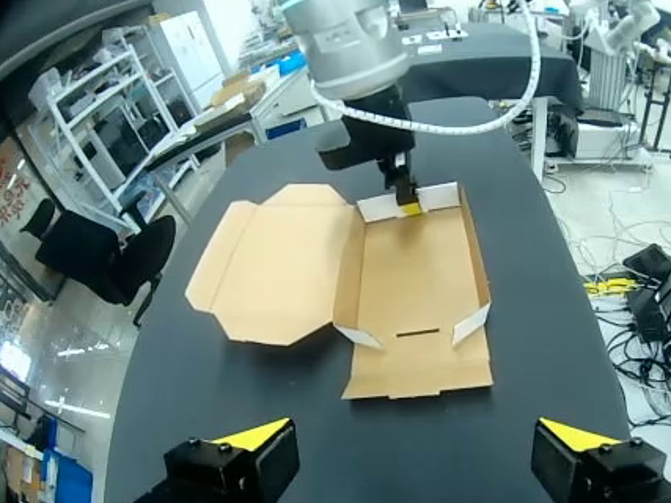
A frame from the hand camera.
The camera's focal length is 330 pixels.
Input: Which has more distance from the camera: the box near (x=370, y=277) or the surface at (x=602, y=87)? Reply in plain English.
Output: From the camera's viewpoint, the farther of the surface at (x=602, y=87) and the box near (x=370, y=277) is the surface at (x=602, y=87).
